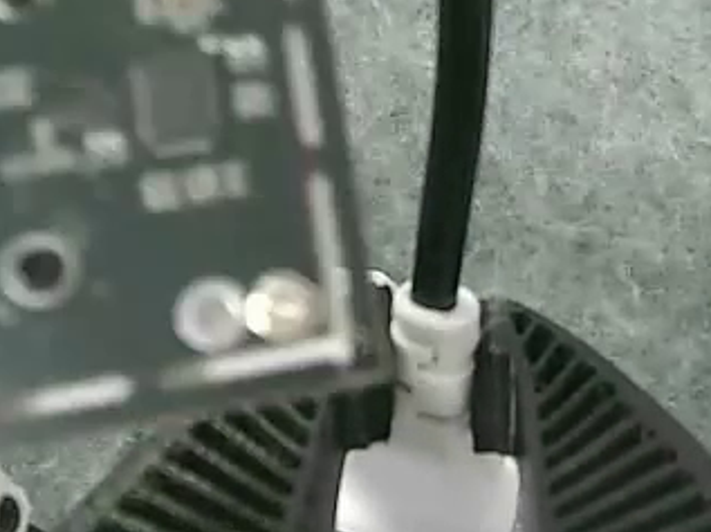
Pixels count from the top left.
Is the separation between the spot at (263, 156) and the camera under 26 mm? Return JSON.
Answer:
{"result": false}
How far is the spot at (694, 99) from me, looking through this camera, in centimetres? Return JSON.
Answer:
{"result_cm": 23.6}
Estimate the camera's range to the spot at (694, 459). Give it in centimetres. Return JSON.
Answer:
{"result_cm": 10.0}
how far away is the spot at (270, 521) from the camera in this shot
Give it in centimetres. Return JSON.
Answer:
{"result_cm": 9.9}
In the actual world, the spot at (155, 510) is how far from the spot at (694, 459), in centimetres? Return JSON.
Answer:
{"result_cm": 5.1}
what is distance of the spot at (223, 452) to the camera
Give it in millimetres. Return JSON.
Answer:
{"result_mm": 104}
